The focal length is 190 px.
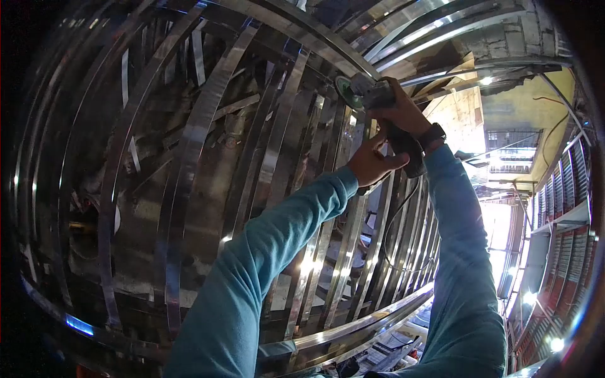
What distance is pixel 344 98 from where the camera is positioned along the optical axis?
370 millimetres

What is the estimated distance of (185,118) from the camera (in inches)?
35.40

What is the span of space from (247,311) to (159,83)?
1.206 meters

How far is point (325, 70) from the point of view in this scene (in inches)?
18.22

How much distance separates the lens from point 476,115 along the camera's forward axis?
1.614 metres

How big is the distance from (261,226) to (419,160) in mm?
336

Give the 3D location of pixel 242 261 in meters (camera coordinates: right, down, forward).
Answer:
(-0.079, 0.089, 0.221)

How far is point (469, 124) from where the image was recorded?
68.97 inches

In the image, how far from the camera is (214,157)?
103.5cm

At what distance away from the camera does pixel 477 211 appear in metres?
0.239

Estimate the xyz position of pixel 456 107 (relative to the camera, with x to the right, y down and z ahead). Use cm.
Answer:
(164.4, -90.8, 149.2)

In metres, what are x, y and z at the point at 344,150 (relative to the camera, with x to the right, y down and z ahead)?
(0.100, -0.104, 0.498)

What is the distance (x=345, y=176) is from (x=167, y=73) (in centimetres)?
115.0

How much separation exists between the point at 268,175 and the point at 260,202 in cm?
4.9

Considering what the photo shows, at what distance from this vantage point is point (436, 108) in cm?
155.0

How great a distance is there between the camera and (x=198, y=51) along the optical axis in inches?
27.76
